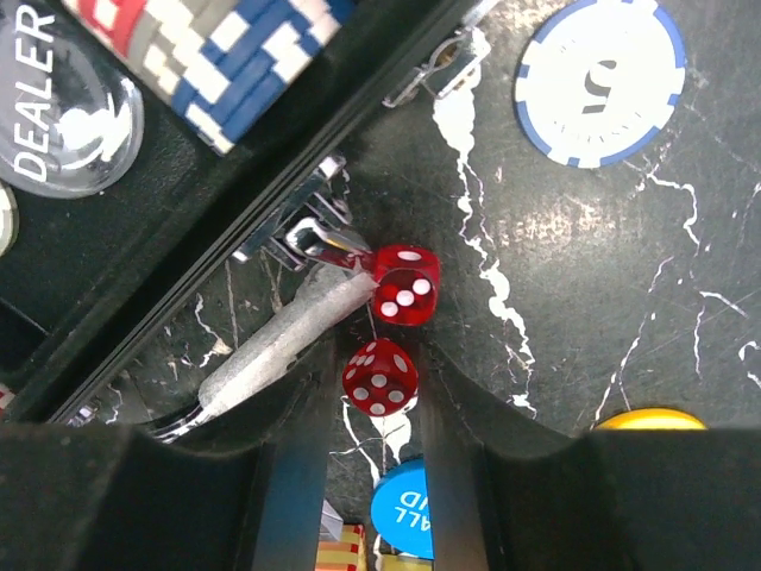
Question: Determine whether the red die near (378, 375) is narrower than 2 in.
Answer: yes

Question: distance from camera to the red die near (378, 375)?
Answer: about 5.5 in

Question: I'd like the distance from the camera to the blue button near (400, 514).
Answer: about 7.0 in

